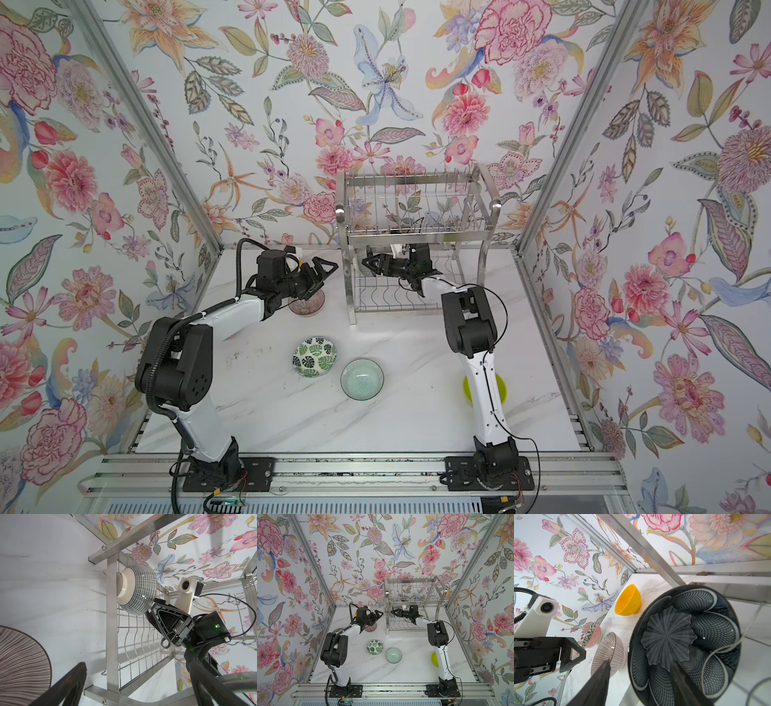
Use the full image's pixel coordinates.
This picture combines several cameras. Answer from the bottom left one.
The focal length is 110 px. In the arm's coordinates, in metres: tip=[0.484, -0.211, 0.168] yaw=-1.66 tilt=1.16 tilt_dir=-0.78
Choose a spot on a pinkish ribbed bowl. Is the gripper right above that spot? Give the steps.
Pinkish ribbed bowl: at (14, 660)
Going straight down, the gripper lands at: (56, 658)
Gap right in the image ≈ -0.053 m
Gap up in the image ≈ 0.004 m
Image right, in the arm's axes = (cos(yaw), sin(yaw)) = (cos(-1.66), sin(-1.66)) = (-0.089, -0.996)
Image up, in the arm's axes = (-sin(yaw), cos(yaw)) = (0.996, -0.089)
Move = gap right × image right + gap up × image up = -0.053 × (-0.089, -0.996) + 0.004 × (0.996, -0.089) = (0.009, 0.052) m
New position = tip + move = (0.484, -0.211) + (0.009, 0.052) = (0.493, -0.159) m
Distance to move = √(0.009² + 0.052²) = 0.053 m
Lined up (within 0.02 m)? 0.053 ≥ 0.02, so no
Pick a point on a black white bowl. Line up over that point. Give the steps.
Black white bowl: at (135, 590)
Going straight down, the gripper lands at: (56, 658)
Gap right in the image ≈ 0.067 m
Gap up in the image ≈ 0.113 m
Image right, in the arm's axes = (cos(yaw), sin(yaw)) = (cos(-1.66), sin(-1.66)) = (-0.089, -0.996)
Image up, in the arm's axes = (-sin(yaw), cos(yaw)) = (0.996, -0.089)
Move = gap right × image right + gap up × image up = 0.067 × (-0.089, -0.996) + 0.113 × (0.996, -0.089) = (0.107, -0.077) m
New position = tip + move = (0.484, -0.211) + (0.107, -0.077) = (0.591, -0.288) m
Distance to move = √(0.107² + (-0.077)²) = 0.132 m
Lined up already (within 0.02 m)? 0.132 ≥ 0.02, so no
